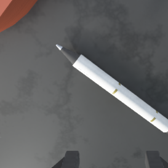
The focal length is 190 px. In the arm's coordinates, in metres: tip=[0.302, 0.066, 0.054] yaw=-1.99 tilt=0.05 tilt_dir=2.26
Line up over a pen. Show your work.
Pen: at (121, 93)
Where the gripper would land: (113, 118)
Offset right in the picture ≈ 0.005 m
Offset up in the picture ≈ 0.021 m
Picture right, in the arm's axes = (cos(yaw), sin(yaw)) = (cos(-1.99), sin(-1.99)) = (-0.407, -0.913)
Picture up, in the arm's axes = (-sin(yaw), cos(yaw)) = (0.913, -0.407)
Move = offset right · picture right + offset up · picture up = 0.005 · (-0.407, -0.913) + 0.021 · (0.913, -0.407) = (0.017, -0.013) m
New position = tip + move = (0.302, 0.066) + (0.017, -0.013) = (0.319, 0.053) m
Distance to move = √(0.017² + (-0.013)²) = 0.021 m
Lined up already (within 0.02 m)? 0.021 ≥ 0.02, so no
